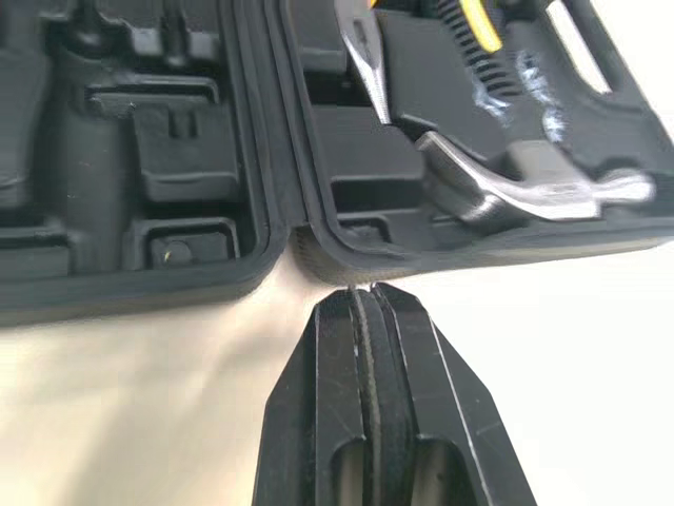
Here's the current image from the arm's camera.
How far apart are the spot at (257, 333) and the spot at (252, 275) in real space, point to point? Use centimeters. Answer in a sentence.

The 3D distance between the spot at (257, 333) and the spot at (252, 275) comes to 2.8 centimetres.

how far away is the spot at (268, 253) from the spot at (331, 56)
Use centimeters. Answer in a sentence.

A string stretched from the spot at (331, 56) to the spot at (268, 253) would measure 9.1 centimetres.

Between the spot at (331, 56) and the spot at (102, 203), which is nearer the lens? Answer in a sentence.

Of the two, the spot at (102, 203) and the spot at (331, 56), the one nearest the camera is the spot at (102, 203).

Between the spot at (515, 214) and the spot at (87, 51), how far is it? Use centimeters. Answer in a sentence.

The actual distance between the spot at (87, 51) and the spot at (515, 214) is close to 16.2 centimetres.

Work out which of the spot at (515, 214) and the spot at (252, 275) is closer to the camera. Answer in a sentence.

Comparing the spot at (515, 214) and the spot at (252, 275), the smaller distance from the camera belongs to the spot at (252, 275).

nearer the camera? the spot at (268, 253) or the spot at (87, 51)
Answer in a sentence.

Measured from the camera, the closer of the spot at (268, 253) and the spot at (87, 51) is the spot at (268, 253).

